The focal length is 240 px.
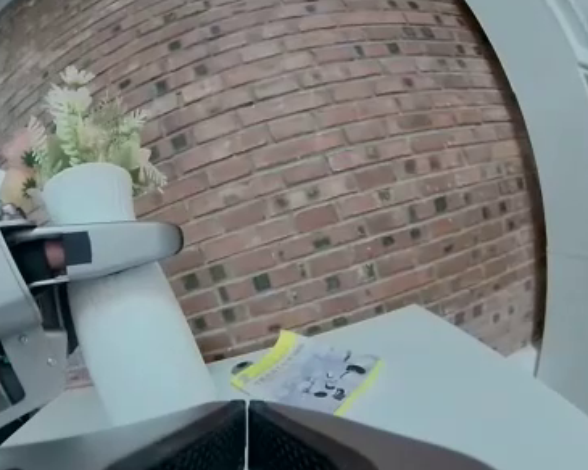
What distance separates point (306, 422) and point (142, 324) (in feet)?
0.403

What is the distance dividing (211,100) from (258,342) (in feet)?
2.106

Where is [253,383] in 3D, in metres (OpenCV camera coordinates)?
(-0.072, 0.287, 0.409)

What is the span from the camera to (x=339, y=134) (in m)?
0.620

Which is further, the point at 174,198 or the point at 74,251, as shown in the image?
the point at 174,198

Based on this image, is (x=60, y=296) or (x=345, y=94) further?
(x=345, y=94)

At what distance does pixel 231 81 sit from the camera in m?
0.587

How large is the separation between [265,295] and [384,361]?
0.322 meters

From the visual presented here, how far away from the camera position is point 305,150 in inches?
24.02

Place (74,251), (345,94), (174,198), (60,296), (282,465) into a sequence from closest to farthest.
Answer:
(282,465) < (74,251) < (60,296) < (174,198) < (345,94)

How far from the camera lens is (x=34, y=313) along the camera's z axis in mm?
78

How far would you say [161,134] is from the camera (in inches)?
22.27

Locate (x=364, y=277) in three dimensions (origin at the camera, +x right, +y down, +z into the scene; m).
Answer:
(0.187, 0.107, 0.632)

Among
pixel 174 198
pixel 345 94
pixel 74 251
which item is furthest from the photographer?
pixel 345 94

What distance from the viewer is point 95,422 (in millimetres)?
338

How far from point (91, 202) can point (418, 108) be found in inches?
30.55

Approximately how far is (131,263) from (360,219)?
56.9 centimetres

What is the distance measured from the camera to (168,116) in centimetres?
56.7

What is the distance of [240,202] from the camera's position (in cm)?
59.2

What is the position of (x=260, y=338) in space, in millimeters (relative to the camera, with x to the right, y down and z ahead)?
(-85, 274, 600)

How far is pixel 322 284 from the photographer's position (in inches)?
24.36

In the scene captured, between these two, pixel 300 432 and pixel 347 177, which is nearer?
pixel 300 432

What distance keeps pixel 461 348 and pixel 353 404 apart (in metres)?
0.230
